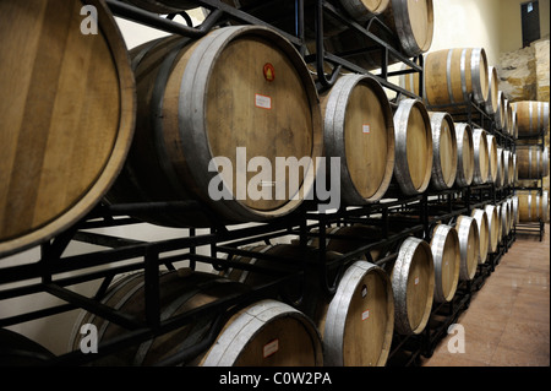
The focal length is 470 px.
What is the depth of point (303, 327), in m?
1.98
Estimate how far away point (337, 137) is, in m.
2.09
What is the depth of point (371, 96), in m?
2.37
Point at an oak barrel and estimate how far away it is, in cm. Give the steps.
Position in the image: (236, 329)
Endpoints: (82, 311), (320, 341)
Span in the image = sqrt((320 - 82)^2 + (341 - 311)^2) = 240 px
Real span ≈ 95.0 cm
Distance from the camera = focal length * real span / span in the image = 470 * 95.0 / 240 = 186.0 cm
